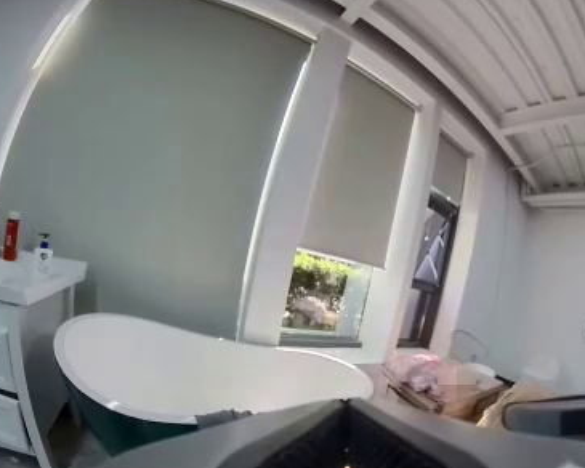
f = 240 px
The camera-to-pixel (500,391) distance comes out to 2.9 feet.
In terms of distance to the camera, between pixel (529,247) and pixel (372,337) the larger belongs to pixel (529,247).
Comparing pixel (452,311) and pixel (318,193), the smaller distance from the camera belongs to pixel (318,193).
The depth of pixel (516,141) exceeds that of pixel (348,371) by 2.6 feet.
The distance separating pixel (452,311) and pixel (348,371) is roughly 4.6 feet.
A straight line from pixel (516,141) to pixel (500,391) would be 8.3 feet long.
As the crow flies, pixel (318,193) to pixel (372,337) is 3.7 feet.
